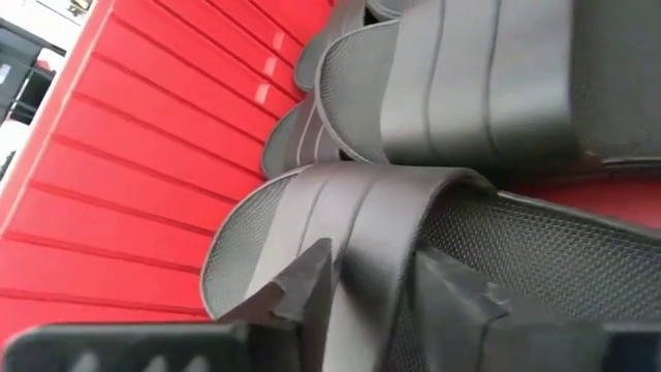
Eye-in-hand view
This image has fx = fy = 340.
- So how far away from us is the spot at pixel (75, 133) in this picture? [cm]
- Its depth is about 22 cm.
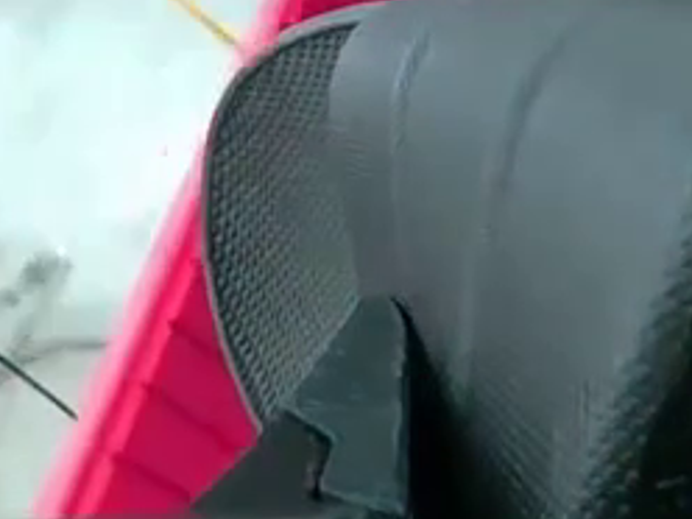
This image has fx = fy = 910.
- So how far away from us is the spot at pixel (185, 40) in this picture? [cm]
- Its depth is about 249 cm.
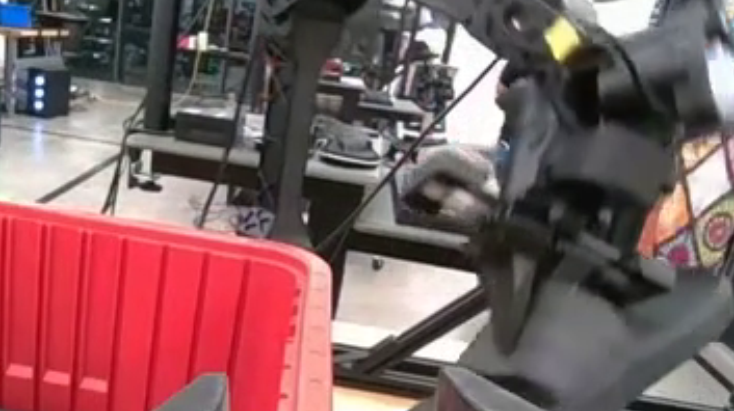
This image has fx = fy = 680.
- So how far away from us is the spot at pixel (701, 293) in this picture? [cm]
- Its depth is about 45 cm.
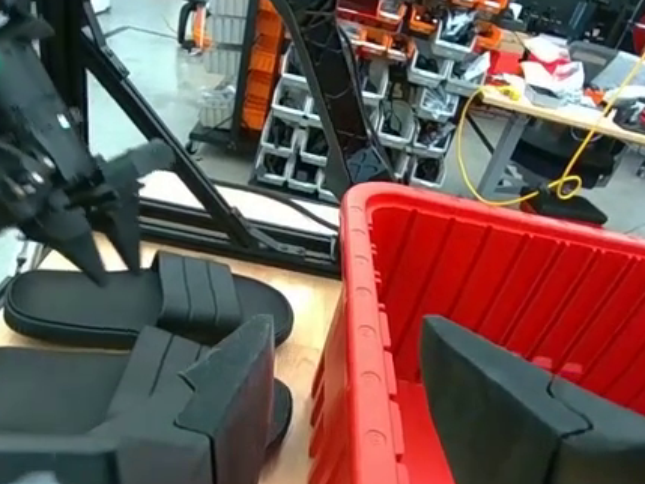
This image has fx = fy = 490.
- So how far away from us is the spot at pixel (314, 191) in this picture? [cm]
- Its depth is about 230 cm.
